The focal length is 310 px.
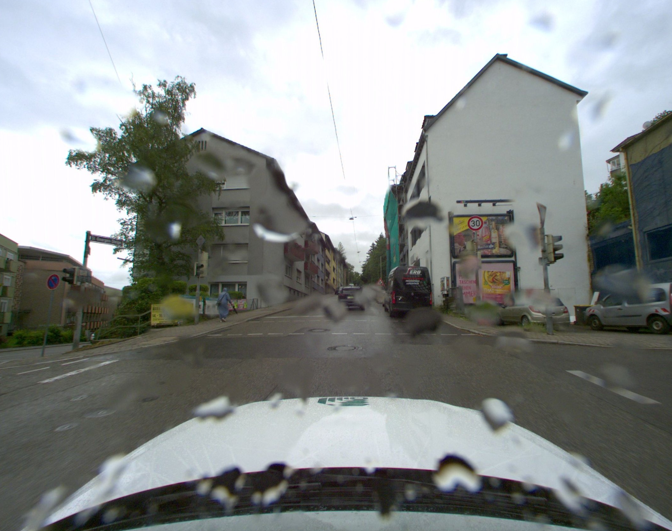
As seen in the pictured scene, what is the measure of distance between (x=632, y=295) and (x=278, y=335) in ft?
43.9

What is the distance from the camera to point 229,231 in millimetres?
23075

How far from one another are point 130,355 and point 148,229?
15.3 meters

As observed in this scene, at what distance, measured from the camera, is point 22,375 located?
624 centimetres

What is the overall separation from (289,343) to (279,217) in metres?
20.3

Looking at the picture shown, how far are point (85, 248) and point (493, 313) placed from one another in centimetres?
2070

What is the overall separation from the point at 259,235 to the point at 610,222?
22150 mm

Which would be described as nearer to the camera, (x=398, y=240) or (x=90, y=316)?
(x=398, y=240)

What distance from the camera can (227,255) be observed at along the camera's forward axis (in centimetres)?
2304

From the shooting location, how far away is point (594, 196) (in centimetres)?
3764

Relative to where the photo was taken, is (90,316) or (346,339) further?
(90,316)

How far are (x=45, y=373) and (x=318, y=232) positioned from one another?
4337 centimetres

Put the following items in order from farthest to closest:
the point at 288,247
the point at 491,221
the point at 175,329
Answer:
the point at 288,247 > the point at 491,221 > the point at 175,329

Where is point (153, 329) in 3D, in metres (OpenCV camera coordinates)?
(-7.36, 2.55, 12.30)

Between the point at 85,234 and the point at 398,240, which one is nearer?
the point at 85,234

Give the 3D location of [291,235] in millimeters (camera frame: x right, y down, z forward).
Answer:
(-4569, -2987, 31759)

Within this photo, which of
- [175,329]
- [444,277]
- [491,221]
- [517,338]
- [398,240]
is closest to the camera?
[517,338]

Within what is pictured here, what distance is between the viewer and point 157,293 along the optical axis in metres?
13.4

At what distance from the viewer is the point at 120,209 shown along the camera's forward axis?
17773 mm

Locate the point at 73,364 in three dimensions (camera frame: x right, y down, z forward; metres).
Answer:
(-5.78, 2.15, 6.74)

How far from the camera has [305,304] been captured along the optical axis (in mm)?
28711

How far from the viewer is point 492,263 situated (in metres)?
19.5

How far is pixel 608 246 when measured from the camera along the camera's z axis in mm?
21111
